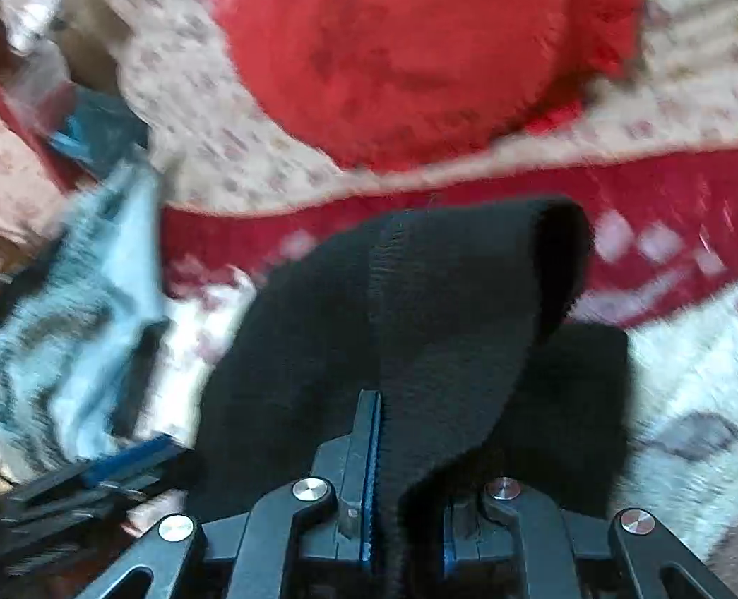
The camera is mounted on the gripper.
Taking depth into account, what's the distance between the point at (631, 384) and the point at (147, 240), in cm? Around 60.8 cm, point to point.
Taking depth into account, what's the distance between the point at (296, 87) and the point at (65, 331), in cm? Around 43.9 cm, point to point.
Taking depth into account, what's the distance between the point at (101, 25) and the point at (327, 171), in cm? Around 101.7 cm, point to point.
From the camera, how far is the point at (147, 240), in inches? Maybe 22.4 in.
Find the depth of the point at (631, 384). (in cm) Its depth is about 15.1 cm.
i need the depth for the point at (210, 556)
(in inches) I'd estimate 2.6 in.
